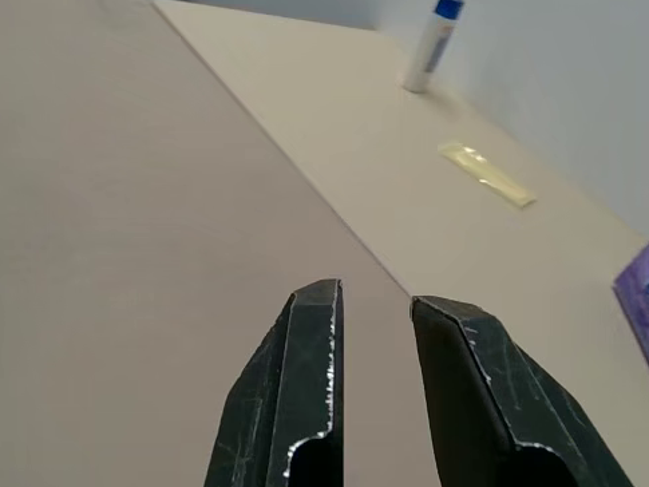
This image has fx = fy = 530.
Judging by eye, the point at (347, 204) is 17.9 in from the camera.
The point at (479, 379) is at a depth of 2.6 in.
The point at (487, 408) sits 2.4 in from the camera.
Ranking the point at (616, 339) and the point at (361, 32) by depth, the farther comes out as the point at (361, 32).
Judging by eye, the point at (281, 200) is 16.7 in from the camera.
The point at (198, 109) sits 19.5 in from the camera.
